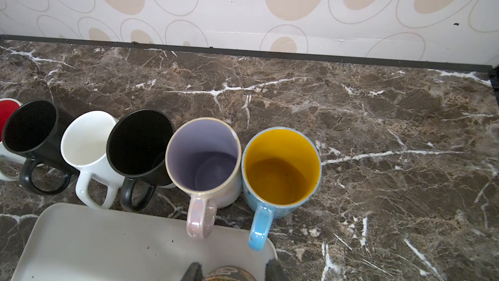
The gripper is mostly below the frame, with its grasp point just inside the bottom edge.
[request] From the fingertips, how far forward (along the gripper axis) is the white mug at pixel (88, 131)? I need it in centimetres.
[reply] Around 22.7cm.
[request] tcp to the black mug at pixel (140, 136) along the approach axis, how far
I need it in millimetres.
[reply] Around 211mm.
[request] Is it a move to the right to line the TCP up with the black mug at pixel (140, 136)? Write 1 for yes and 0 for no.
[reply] 0
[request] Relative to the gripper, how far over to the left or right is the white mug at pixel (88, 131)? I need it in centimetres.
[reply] 22.1cm to the left.
